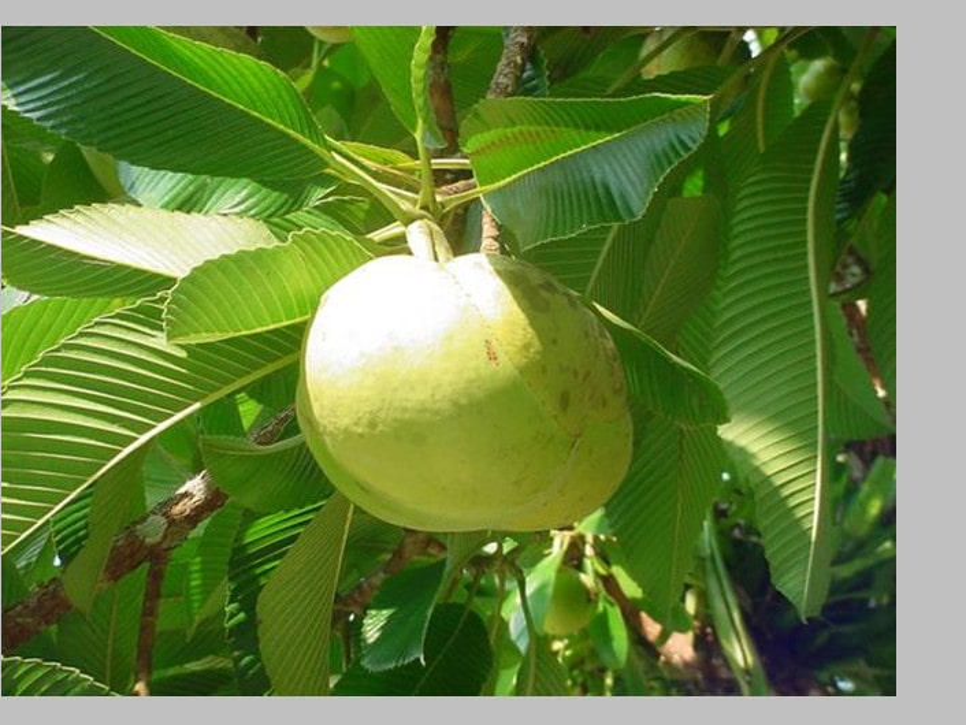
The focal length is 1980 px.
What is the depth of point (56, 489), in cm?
69.8
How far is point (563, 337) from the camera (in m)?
0.65
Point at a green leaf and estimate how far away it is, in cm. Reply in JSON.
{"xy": [784, 349], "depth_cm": 82.7}
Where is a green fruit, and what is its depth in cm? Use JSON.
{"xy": [463, 394], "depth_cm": 62.1}
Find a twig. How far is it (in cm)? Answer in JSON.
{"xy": [132, 547], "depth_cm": 79.2}
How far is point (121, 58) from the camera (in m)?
0.71
